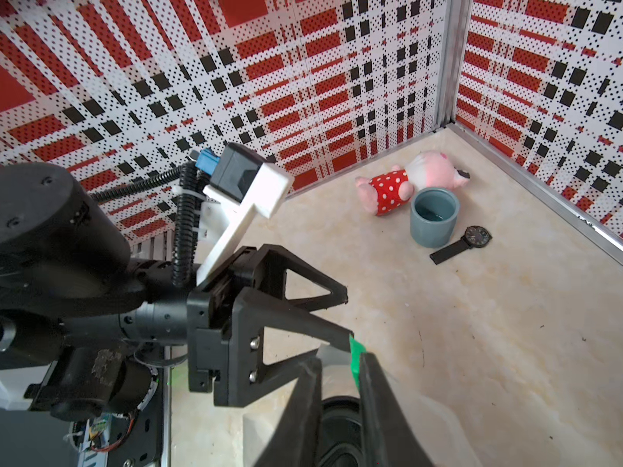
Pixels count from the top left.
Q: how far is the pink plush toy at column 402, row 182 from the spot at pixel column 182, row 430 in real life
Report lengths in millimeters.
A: About 504 millimetres.
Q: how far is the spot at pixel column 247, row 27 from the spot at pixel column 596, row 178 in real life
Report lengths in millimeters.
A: About 637 millimetres.
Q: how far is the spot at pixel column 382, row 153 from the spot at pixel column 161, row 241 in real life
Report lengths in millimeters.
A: About 586 millimetres.
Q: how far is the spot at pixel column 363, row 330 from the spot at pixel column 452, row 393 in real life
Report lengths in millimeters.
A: About 139 millimetres.
